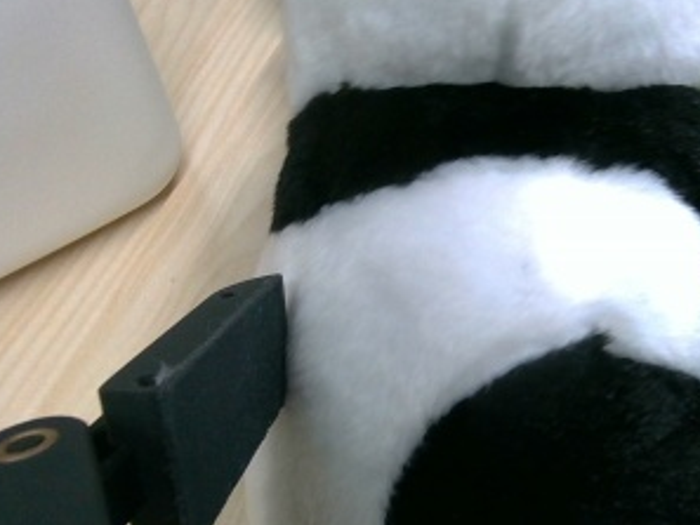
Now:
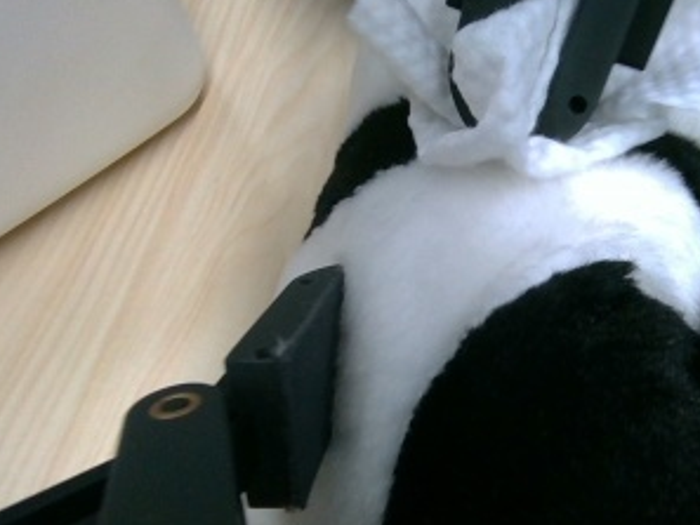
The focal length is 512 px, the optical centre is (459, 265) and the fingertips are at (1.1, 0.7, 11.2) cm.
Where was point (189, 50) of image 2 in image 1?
[168, 132]
